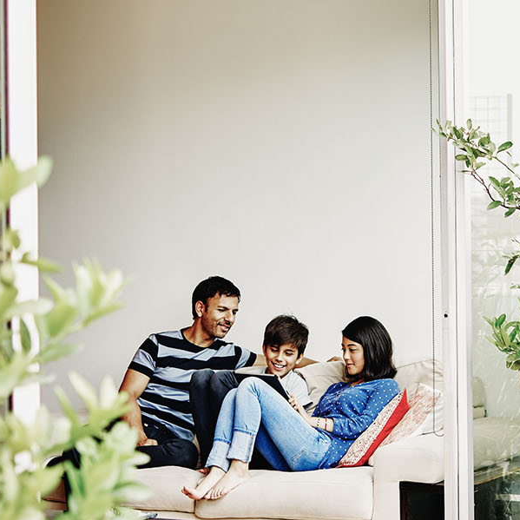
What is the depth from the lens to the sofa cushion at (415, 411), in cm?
450.8
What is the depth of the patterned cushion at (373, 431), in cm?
456.6
